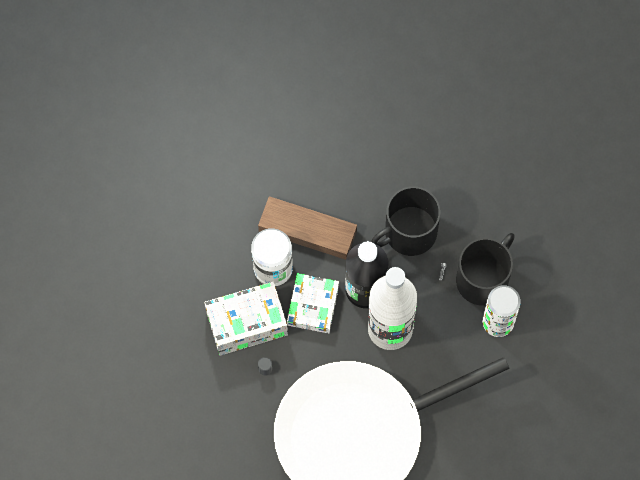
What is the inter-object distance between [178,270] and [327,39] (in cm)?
49.3

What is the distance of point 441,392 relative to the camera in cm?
350.3

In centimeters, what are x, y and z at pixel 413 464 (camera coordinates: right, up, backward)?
(15.2, -36.5, -347.6)

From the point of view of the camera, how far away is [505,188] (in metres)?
3.67

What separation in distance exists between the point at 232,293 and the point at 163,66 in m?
0.43

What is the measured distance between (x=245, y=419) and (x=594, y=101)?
824 millimetres

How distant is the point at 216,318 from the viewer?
3.53 metres

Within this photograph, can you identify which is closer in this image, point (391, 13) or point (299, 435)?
point (299, 435)

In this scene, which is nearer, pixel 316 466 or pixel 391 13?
pixel 316 466

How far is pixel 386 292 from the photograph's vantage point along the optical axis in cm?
335.7

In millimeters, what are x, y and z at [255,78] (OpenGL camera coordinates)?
(-113, 282, -3732)

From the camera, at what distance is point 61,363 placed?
357.7 centimetres

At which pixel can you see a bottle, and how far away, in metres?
(392,310), 3.386 metres

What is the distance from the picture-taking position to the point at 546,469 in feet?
11.54

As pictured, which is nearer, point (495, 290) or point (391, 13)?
point (495, 290)

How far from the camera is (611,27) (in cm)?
375.7

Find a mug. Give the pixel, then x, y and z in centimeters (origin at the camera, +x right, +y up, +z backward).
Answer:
[410, 221], at (15.4, 3.2, -364.6)

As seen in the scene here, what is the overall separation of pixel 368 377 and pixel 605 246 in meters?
0.47

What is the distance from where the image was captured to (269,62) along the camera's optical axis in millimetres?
3741
